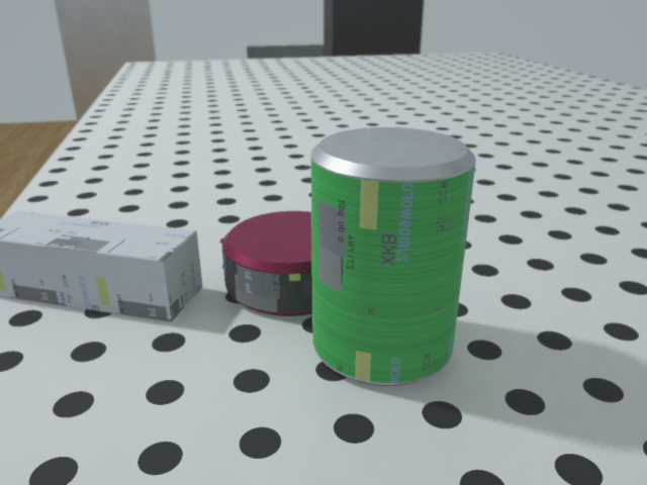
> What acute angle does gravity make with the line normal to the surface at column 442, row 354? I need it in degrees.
~90 degrees
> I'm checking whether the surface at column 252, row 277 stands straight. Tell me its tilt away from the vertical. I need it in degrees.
~0 degrees
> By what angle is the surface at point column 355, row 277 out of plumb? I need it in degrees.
~0 degrees
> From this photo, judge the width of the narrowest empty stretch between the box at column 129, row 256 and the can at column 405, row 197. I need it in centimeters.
~8.3cm
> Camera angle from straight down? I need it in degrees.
~65 degrees
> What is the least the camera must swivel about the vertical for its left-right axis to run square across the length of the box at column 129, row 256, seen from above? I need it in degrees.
~76 degrees
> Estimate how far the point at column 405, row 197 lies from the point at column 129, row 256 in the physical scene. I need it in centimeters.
~16.4cm
